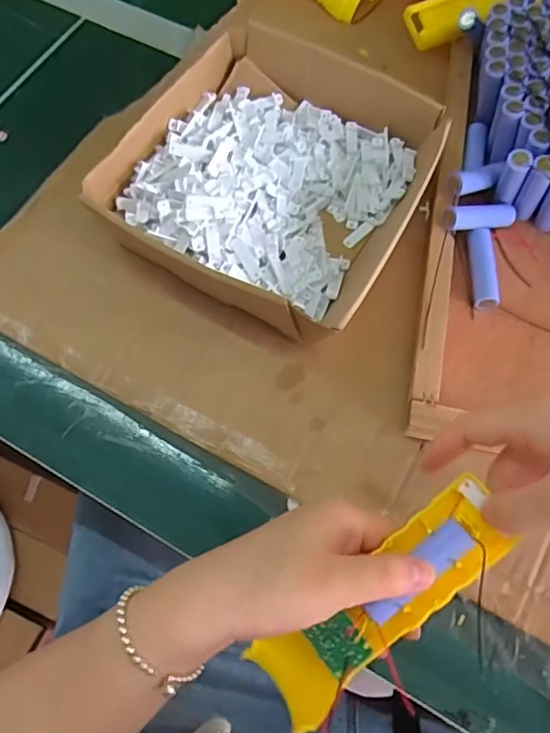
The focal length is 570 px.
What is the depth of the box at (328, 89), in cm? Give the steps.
Endpoints: (140, 117), (389, 258)
True size ≈ 23.9 cm
Size in pixels = √((389 - 140)² + (258 - 117)²) = 286 px
Distance from the camera = focal length × true size / size in pixels = 570 × 23.9 / 286 = 47.6 cm
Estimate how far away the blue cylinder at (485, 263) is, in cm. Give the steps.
Endpoints: (478, 228), (487, 307)
True size ≈ 6.3 cm
Size in pixels = √((487 - 478)² + (307 - 228)²) = 80 px
Distance from the camera = focal length × true size / size in pixels = 570 × 6.3 / 80 = 44.9 cm
